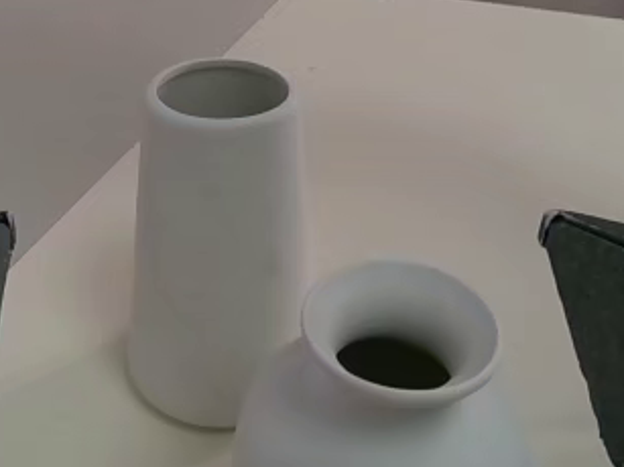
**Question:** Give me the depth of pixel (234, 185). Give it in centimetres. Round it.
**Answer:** 28 centimetres.

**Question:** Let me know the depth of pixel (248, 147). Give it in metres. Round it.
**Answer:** 0.28 metres.

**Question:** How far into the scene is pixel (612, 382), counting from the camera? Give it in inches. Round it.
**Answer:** 4 inches.

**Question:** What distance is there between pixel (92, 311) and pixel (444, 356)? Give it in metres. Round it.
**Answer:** 0.22 metres.

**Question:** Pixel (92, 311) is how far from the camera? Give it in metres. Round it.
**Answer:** 0.39 metres.

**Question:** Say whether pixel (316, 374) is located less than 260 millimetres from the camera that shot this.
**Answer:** Yes.

